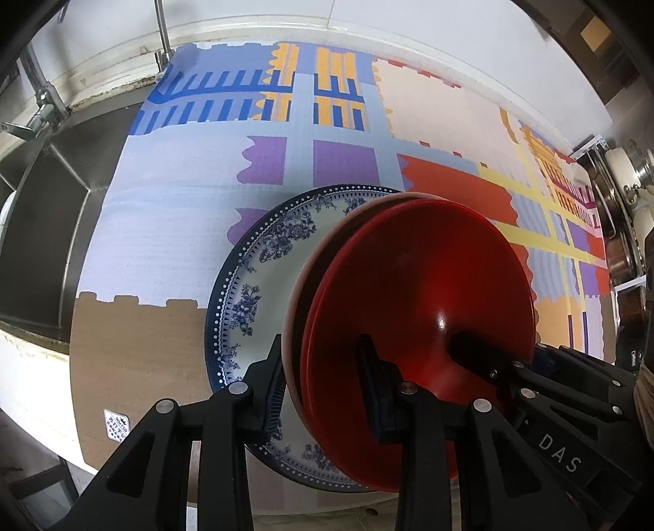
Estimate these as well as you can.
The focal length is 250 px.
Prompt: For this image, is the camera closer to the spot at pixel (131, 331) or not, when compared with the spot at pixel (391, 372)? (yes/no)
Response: No.

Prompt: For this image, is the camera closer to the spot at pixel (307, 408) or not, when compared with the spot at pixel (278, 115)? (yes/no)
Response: Yes.

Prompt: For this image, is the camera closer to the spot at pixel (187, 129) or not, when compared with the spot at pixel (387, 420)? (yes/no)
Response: No.

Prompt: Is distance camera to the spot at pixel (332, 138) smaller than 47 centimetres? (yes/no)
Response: Yes.

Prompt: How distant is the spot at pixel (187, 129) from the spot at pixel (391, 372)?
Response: Looks like 27.6 centimetres.

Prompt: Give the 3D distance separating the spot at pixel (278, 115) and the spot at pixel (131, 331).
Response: They're about 24.2 centimetres apart.

